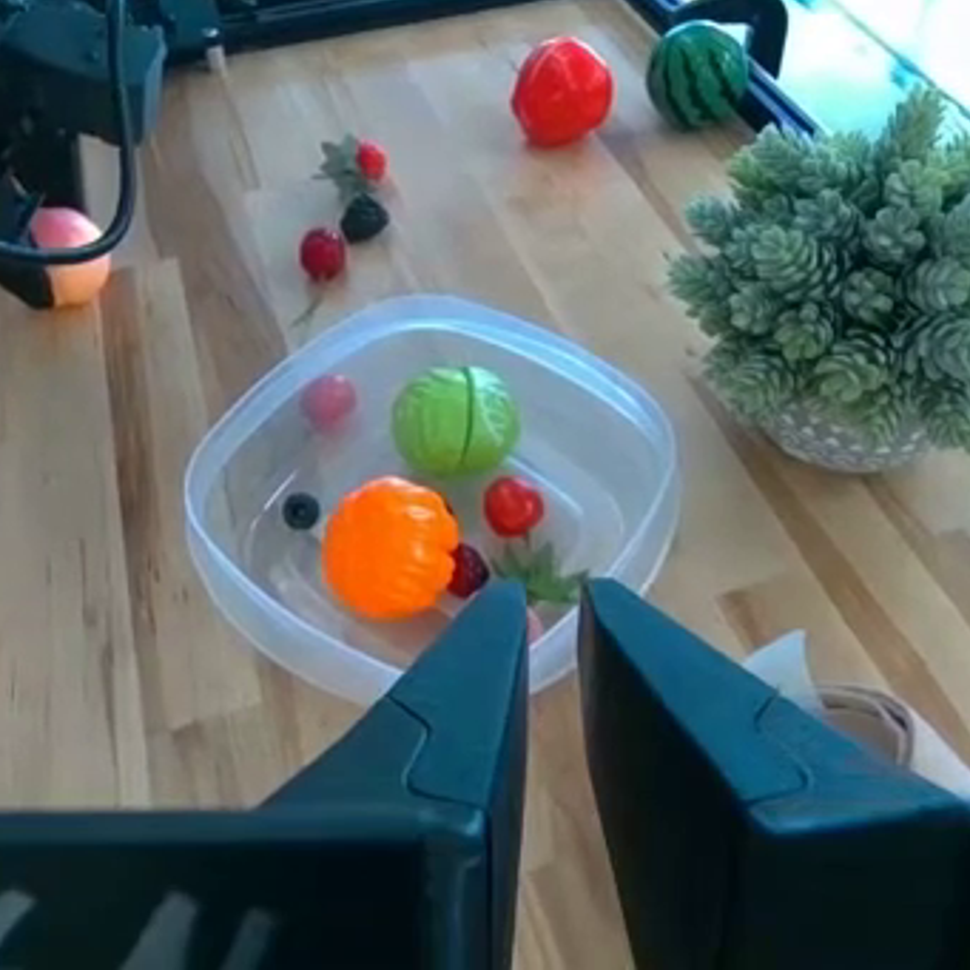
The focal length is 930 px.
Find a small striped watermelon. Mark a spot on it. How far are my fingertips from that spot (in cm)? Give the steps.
Where the fingertips would meet: pixel (557, 620), depth: about 10.9 cm
Small striped watermelon: pixel (695, 64), depth: about 61.8 cm
Ahead = object depth - fingertip depth = 61.8 - 10.9 = 50.9 cm
Right of the fingertips: about 14.2 cm
Down from the fingertips: about -28.5 cm
Straight-line distance = sqrt(ahead^2 + right^2 + down^2) = sqrt(50.9^2 + 14.2^2 + (-28.5)^2) = 60.0 cm
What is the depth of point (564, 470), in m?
0.427
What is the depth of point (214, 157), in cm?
61.9
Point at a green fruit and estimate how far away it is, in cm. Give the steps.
Pixel: (453, 425)
Opposite edges: (393, 420), (519, 420)
Span in the image = 519 - 393 = 126 px
Actual span: about 5.5 cm
Distance = focal length * actual span / span in the image = 930 * 5.5 / 126 = 40.6 cm
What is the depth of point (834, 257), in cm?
34.4
